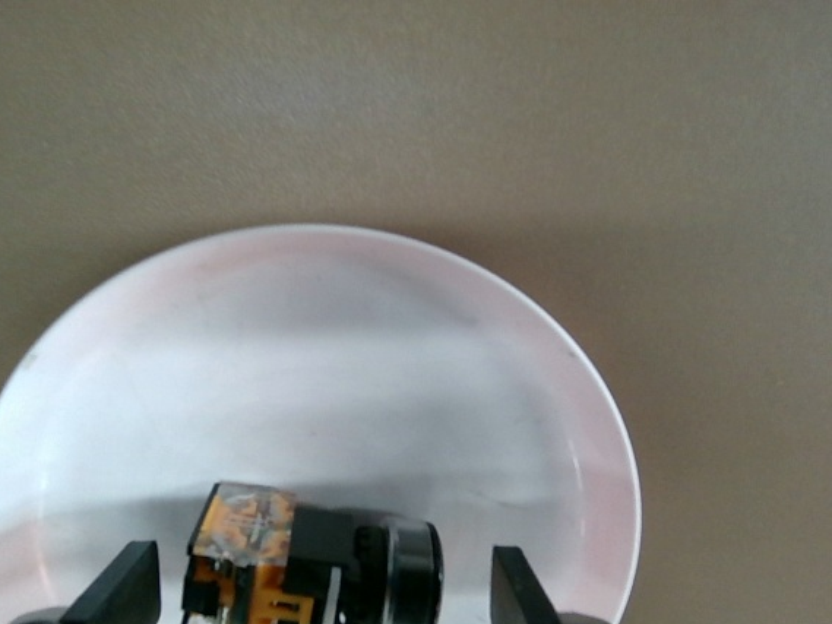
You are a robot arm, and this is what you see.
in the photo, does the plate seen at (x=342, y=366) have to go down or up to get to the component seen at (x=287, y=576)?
down

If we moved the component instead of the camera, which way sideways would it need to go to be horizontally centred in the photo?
right

